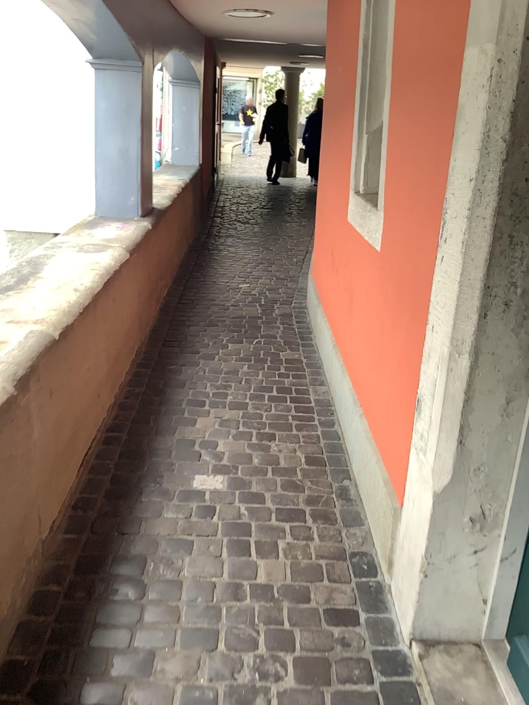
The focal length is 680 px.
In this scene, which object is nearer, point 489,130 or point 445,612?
point 489,130

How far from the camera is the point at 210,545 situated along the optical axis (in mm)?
2131

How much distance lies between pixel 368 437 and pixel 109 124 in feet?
8.39

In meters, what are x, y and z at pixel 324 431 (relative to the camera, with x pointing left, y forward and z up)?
(-0.26, 2.88, -0.34)

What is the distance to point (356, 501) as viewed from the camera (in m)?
2.30

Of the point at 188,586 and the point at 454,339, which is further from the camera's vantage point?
the point at 188,586

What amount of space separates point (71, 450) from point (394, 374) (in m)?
1.08

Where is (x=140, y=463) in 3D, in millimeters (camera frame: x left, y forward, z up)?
(472, 2588, -422)

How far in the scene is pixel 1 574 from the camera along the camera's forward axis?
1.61 m

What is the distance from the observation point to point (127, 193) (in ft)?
13.2

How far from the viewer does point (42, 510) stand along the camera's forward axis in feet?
6.44

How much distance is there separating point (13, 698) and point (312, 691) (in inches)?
27.5

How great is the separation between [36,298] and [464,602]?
5.59 feet

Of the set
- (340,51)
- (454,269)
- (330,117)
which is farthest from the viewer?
(330,117)

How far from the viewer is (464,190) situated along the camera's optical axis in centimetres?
143

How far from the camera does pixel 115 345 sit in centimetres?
295

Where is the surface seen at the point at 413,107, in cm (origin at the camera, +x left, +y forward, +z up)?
(-42, 190, 69)

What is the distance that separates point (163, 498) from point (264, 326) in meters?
1.97

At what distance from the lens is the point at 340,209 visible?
3487 mm

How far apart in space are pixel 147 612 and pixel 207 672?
26 cm

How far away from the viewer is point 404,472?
2074 millimetres

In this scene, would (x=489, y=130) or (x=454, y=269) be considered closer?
(x=489, y=130)

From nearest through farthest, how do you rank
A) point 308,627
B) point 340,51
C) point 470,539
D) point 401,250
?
point 470,539 → point 308,627 → point 401,250 → point 340,51
